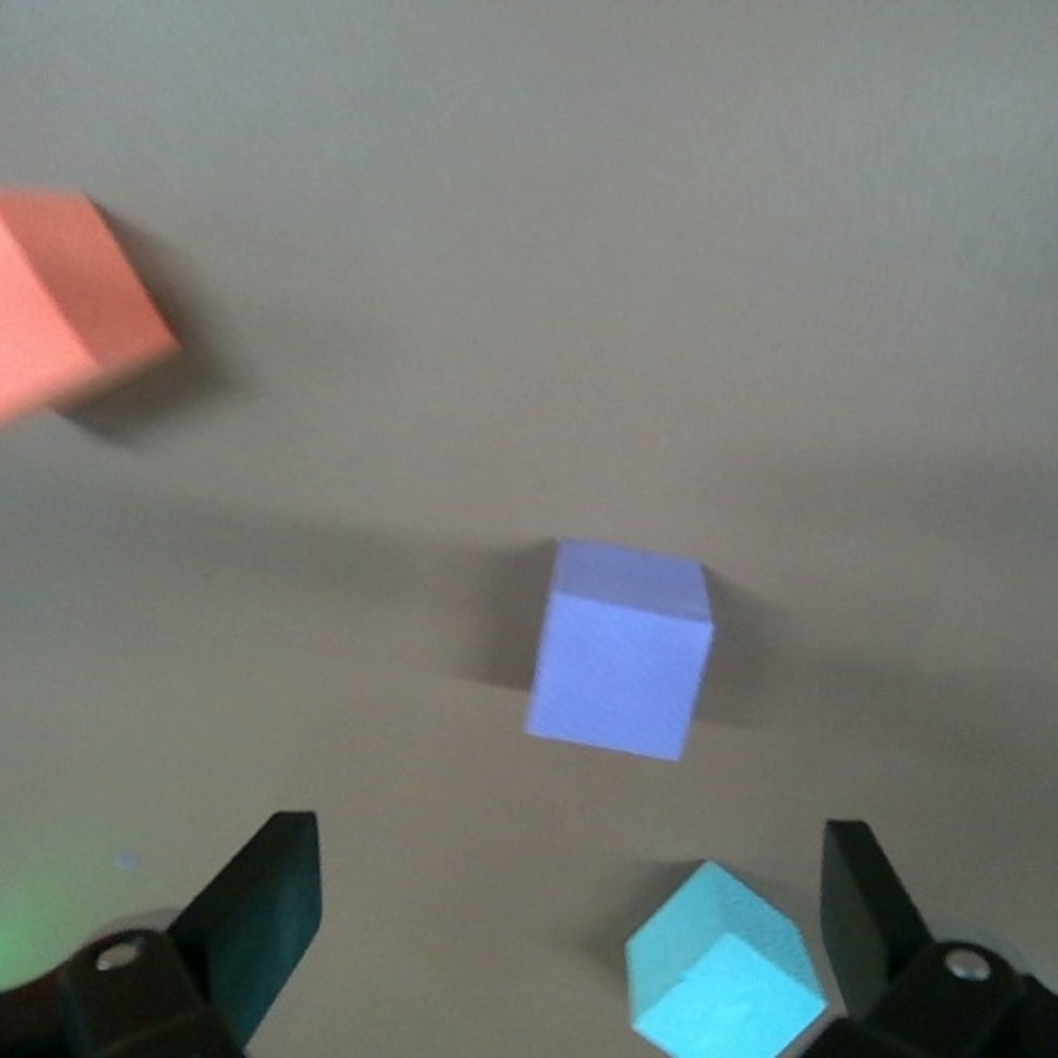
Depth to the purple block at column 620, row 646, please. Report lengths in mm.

Approximately 309mm.

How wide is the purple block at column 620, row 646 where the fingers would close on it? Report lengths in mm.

Around 61mm across.

